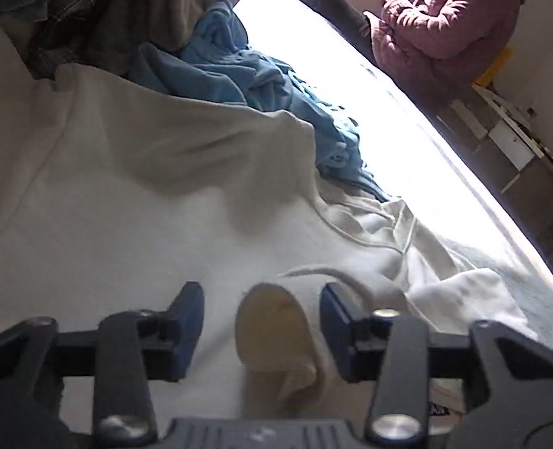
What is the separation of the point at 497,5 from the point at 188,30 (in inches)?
46.00

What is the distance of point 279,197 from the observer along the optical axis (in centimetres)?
33.3

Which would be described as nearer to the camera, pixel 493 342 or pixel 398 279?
pixel 493 342

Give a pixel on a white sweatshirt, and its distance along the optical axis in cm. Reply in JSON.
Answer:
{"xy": [109, 195], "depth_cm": 22.9}

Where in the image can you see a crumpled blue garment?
(232, 70)

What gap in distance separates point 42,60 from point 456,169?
824mm

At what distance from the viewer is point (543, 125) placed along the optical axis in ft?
7.182

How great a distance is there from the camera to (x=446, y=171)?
0.817 metres

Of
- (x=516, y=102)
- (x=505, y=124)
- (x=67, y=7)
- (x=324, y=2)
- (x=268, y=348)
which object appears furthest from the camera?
(x=516, y=102)

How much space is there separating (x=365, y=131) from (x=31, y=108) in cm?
51.4

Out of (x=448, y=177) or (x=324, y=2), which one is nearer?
(x=448, y=177)

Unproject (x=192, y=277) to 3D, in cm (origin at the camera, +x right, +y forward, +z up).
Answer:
(-4.3, 23.3, -2.8)

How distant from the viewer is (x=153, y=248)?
227mm

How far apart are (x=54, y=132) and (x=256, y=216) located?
14.0 centimetres

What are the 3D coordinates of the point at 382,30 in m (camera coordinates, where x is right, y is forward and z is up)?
(0.322, 1.270, 0.573)

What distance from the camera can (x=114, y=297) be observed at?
192 mm

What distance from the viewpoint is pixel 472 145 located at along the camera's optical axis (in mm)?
2019

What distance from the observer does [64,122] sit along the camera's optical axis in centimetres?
22.3

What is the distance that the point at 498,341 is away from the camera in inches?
3.37

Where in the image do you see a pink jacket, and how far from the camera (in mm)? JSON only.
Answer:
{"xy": [450, 22], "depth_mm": 1138}
